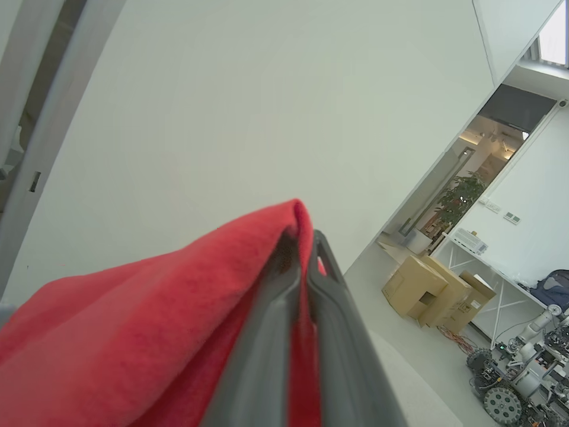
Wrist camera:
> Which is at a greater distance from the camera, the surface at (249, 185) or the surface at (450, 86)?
surface at (450, 86)
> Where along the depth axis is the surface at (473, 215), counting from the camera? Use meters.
3.13
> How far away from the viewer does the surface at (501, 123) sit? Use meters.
3.45
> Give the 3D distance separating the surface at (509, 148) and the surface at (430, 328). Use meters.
2.47
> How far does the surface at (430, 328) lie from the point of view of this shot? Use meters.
2.32
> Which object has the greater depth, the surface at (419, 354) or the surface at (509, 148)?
surface at (509, 148)
